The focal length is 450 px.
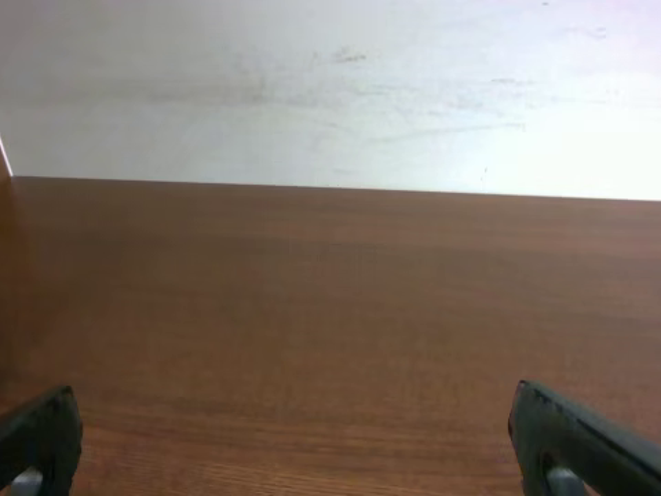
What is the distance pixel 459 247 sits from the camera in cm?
49.5

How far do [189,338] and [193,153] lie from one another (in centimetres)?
33.6

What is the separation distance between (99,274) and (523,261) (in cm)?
43.2

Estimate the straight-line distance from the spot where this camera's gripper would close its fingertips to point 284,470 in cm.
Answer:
19.6

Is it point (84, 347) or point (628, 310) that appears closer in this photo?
point (84, 347)

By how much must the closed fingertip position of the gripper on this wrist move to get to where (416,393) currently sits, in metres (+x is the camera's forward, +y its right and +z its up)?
(0.223, 0.068, -0.068)

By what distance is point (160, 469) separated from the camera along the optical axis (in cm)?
25.9

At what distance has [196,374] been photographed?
0.326 metres

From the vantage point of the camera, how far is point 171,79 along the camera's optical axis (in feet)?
1.845

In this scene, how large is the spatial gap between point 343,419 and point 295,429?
0.033m

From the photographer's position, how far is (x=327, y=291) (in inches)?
16.46

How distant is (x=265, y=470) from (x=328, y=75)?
17.75 inches

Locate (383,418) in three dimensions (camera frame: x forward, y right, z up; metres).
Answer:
(0.299, 0.035, -0.113)

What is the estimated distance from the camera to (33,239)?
0.489 metres

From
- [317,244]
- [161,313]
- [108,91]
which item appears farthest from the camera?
[108,91]

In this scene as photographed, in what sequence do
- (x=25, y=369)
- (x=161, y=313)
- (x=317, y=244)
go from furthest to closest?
(x=317, y=244), (x=161, y=313), (x=25, y=369)

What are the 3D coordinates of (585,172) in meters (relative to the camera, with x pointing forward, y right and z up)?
(0.594, 0.327, 0.096)

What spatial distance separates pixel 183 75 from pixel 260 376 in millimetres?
416

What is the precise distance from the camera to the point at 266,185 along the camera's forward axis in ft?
2.071

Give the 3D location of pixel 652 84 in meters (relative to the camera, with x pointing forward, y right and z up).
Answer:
(0.536, 0.368, 0.188)

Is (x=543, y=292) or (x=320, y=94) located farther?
(x=320, y=94)

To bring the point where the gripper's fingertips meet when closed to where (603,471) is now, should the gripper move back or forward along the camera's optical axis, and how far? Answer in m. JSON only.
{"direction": "back", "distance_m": 0.025}

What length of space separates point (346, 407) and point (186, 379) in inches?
4.63

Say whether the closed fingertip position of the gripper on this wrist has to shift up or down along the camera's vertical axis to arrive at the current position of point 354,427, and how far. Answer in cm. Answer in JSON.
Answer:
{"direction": "down", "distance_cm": 8.3}

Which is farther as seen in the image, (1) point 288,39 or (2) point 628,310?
(1) point 288,39

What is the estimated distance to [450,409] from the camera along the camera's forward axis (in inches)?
12.10

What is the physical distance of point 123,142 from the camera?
61.0cm
